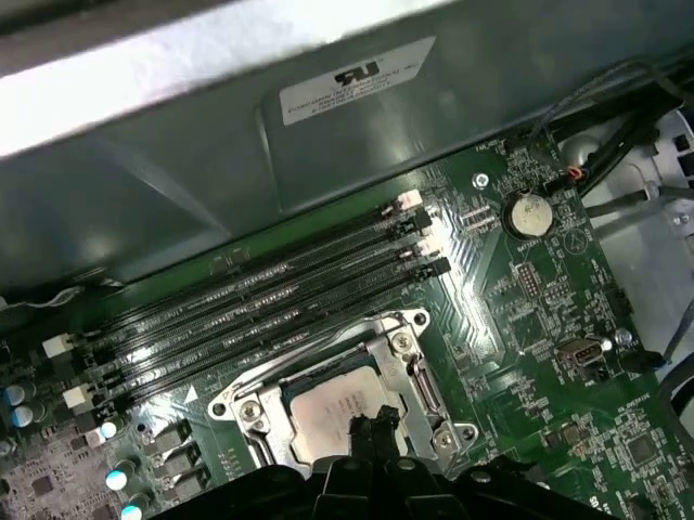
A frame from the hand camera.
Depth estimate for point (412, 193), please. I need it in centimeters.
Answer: 17.7 centimeters
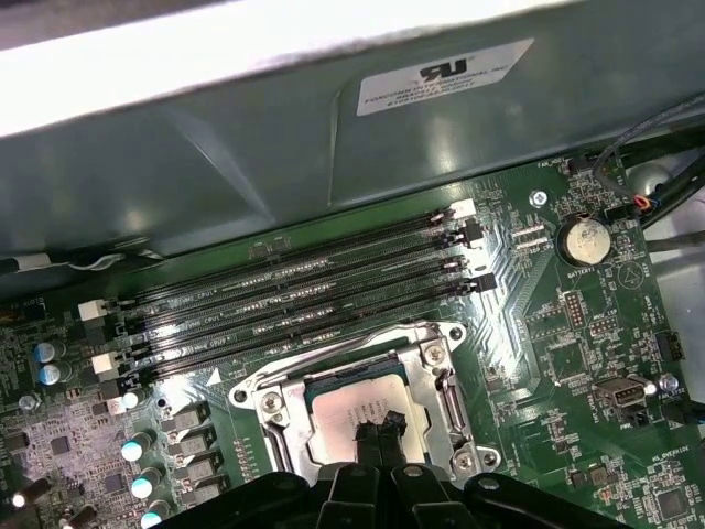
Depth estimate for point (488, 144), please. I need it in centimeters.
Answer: 14.0 centimeters
